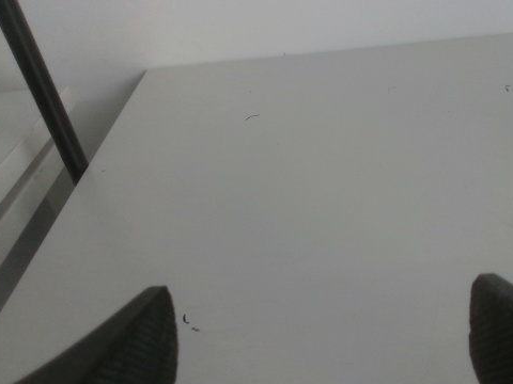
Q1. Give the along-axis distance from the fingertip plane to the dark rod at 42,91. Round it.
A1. Roughly 31 cm

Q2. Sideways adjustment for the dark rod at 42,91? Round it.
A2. Left by 23 cm

